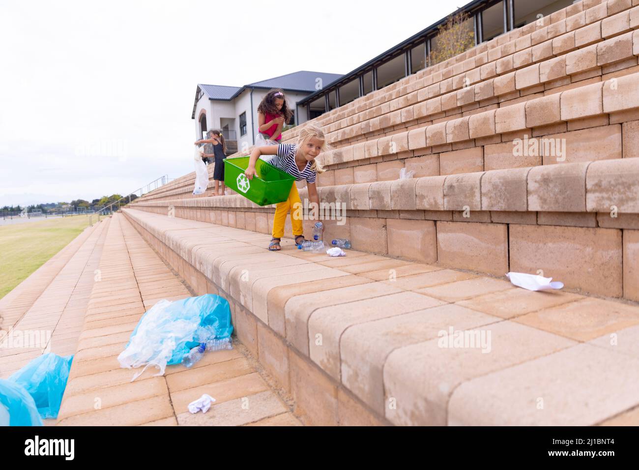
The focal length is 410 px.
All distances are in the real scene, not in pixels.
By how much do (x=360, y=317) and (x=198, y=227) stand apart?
598cm

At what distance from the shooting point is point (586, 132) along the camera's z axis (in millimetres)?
2506

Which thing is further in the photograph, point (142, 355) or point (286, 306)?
point (142, 355)

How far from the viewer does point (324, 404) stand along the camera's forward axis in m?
1.76

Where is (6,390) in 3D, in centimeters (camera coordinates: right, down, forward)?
(-134, 67, 174)

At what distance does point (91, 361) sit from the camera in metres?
2.69

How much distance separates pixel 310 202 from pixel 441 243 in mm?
1619

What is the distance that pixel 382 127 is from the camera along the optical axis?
6.45 m

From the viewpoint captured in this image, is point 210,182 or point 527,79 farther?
point 210,182

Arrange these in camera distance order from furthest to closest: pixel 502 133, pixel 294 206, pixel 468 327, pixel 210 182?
pixel 210 182
pixel 294 206
pixel 502 133
pixel 468 327

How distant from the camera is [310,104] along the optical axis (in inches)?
1056

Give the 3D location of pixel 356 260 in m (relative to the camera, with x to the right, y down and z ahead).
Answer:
(0.29, 0.20, 3.13)

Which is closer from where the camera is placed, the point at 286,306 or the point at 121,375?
the point at 286,306

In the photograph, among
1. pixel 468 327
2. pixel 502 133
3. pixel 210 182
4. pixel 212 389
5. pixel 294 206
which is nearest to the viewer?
pixel 468 327

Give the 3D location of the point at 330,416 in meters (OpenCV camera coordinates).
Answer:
(0.04, 0.77, 1.72)

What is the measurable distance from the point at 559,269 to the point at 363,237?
5.68 ft

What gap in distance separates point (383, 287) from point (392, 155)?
8.08 ft

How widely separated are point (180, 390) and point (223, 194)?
7.07m

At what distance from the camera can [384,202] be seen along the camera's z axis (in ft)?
10.4

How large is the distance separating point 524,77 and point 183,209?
1018cm

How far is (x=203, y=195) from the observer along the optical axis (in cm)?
1147

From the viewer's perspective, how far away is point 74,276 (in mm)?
8883

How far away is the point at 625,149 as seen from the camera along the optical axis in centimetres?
232
